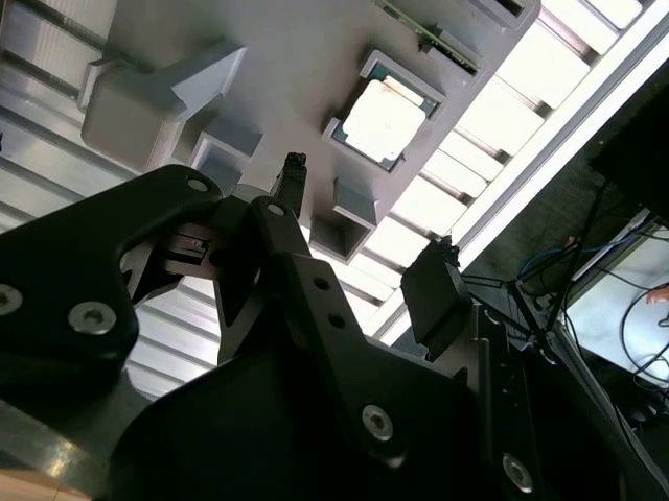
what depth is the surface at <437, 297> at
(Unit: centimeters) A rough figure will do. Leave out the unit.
14
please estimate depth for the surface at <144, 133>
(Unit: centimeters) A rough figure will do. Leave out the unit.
14
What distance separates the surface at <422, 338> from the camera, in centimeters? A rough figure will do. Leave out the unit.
13
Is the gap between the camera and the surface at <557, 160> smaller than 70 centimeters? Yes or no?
Yes.
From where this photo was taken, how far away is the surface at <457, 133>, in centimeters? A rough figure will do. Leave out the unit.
29
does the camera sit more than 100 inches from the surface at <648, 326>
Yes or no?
No.
